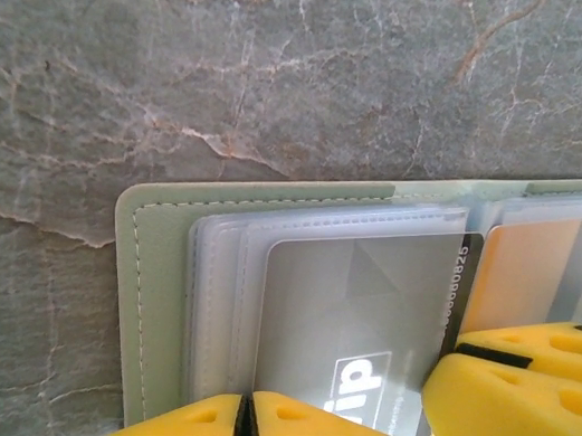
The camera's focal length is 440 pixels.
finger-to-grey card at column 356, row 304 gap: 3.3 cm.
